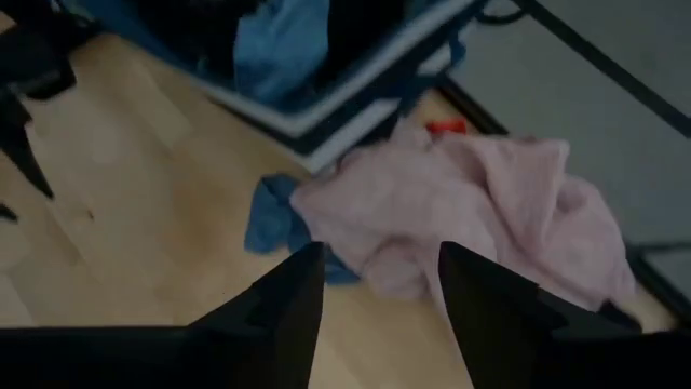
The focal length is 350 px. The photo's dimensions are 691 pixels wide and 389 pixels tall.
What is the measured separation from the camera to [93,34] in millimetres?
538

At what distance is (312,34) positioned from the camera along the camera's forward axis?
24.6 centimetres

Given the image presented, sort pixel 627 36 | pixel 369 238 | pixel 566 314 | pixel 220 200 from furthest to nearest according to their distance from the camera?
1. pixel 627 36
2. pixel 220 200
3. pixel 369 238
4. pixel 566 314

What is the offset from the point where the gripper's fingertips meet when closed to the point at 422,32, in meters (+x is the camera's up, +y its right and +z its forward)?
(0.148, 0.048, 0.168)

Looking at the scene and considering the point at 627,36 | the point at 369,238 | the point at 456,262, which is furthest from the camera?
the point at 627,36

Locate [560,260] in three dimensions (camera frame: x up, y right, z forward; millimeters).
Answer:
(-71, 230, 377)

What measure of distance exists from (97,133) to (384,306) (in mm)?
471

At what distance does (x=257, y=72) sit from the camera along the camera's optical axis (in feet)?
0.800

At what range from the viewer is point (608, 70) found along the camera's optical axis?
1321mm

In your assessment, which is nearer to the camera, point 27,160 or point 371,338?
point 27,160

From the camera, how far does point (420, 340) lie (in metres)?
0.429

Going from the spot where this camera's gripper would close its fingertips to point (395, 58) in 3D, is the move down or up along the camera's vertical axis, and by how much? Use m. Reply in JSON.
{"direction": "up", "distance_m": 0.128}

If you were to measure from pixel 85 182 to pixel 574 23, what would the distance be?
5.536 ft

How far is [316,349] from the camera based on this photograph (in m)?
0.426

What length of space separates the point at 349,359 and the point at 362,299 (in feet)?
0.235

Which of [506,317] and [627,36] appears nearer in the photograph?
[506,317]

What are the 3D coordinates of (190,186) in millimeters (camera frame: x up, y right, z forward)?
(13, -218, 479)

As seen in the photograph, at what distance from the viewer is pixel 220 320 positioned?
6.0 cm

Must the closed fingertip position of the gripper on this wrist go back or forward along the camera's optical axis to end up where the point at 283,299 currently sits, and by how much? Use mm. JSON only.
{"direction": "back", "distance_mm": 41}

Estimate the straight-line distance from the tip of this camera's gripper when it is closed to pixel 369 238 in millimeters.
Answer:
289

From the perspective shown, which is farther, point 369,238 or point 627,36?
point 627,36

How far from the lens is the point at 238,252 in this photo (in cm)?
45.7

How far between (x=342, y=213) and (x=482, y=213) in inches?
6.28

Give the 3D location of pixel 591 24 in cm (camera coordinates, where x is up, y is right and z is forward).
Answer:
(68.1, 96.2, 137.7)

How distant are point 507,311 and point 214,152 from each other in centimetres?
48.5

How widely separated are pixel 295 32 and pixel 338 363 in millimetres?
365

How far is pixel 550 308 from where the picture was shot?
0.064 m
